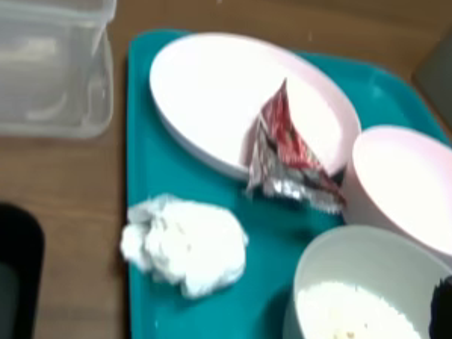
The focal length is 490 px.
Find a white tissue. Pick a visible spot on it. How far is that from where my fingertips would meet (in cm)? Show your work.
Where the fingertips would meet: pixel (194, 295), depth ≈ 9.5 cm
White tissue: pixel (183, 238), depth ≈ 27.5 cm
Forward = object depth − fingertip depth = 27.5 − 9.5 = 18.0 cm
Right of the fingertips ≈ -0.8 cm
Down from the fingertips ≈ 3.1 cm
Total distance = √(forward² + right² + down²) = √(18.0² + (-0.8)² + 3.1²) = 18.3 cm
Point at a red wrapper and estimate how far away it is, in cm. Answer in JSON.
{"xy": [286, 171], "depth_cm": 32.1}
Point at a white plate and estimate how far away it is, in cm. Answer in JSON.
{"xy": [219, 73], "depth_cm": 46.5}
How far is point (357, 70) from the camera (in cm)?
52.4
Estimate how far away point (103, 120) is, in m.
0.377
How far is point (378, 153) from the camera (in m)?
0.389
